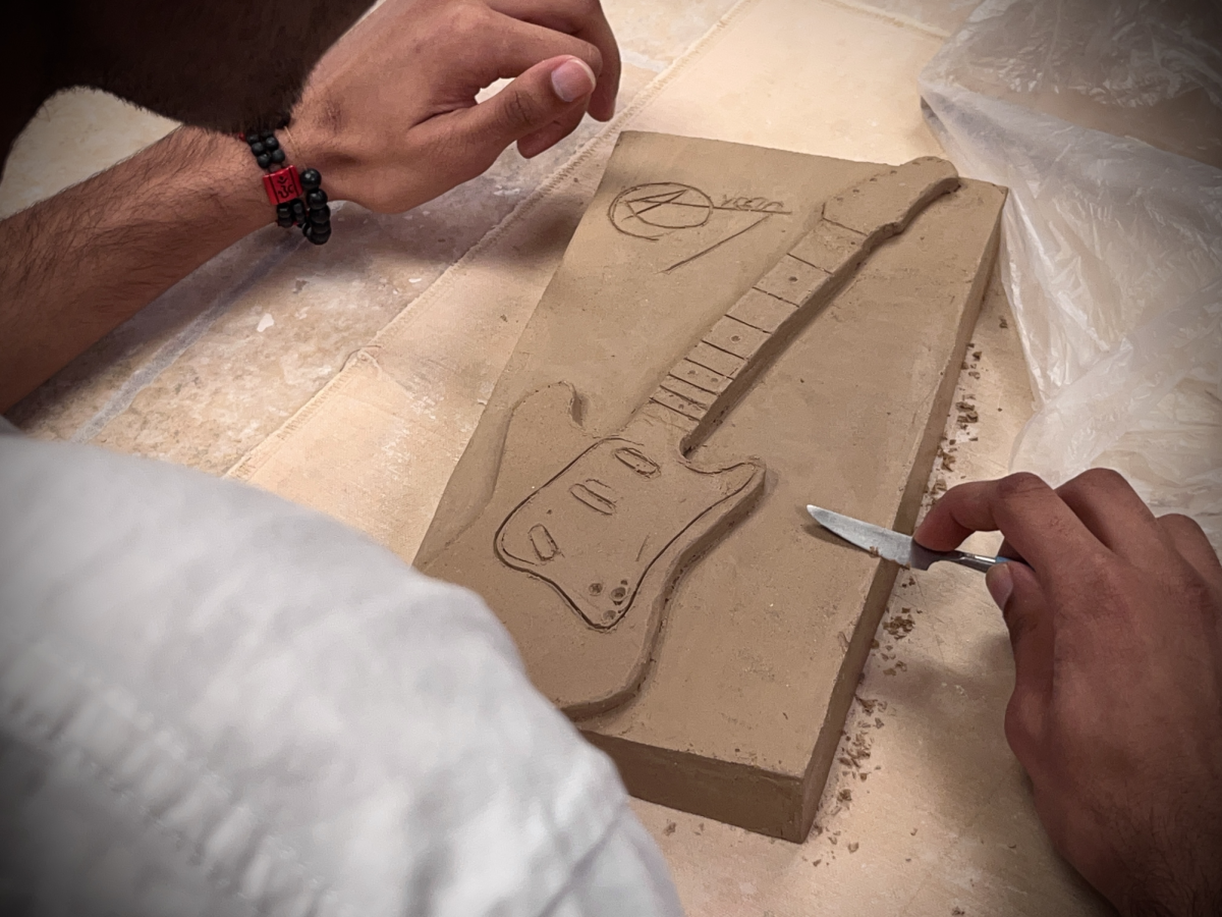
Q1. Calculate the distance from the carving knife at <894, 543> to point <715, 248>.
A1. 19.9 cm.

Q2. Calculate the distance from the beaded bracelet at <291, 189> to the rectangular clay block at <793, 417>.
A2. 29.3 cm.

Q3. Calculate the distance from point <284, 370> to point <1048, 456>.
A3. 36.6 cm.

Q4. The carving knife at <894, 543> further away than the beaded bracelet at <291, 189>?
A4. No.

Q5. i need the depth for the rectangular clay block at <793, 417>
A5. 72.7 cm.

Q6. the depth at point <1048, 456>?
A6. 73.8 cm.

